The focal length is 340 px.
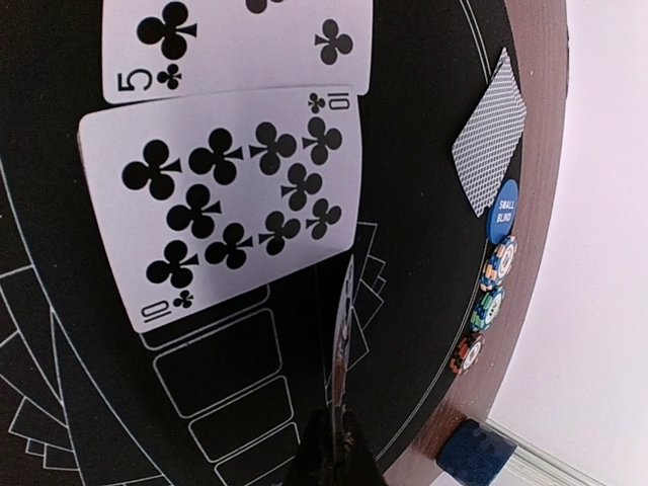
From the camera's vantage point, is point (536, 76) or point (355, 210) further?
point (536, 76)

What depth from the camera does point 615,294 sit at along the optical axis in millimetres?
336

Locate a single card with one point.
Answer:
(344, 324)

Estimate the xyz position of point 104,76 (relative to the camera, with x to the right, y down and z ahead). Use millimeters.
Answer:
(-52, -38, 61)

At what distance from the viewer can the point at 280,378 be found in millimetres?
133

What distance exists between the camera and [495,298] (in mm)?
250

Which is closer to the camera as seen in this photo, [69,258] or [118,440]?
[69,258]

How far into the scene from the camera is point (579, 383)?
405 mm

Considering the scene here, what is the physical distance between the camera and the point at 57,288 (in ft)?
0.223

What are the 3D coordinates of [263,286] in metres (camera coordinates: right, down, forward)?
(-0.022, 0.015, 0.112)

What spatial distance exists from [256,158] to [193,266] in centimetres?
3.6

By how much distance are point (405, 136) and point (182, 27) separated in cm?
9.5

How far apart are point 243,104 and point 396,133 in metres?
0.066

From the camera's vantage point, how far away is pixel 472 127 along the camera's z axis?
16.4 cm

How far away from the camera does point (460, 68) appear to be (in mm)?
146

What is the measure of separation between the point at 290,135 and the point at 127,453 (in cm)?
12.5

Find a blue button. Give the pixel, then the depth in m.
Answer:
(504, 213), 0.223 m

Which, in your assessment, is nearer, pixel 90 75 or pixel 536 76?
pixel 90 75

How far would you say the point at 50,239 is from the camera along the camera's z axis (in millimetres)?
64
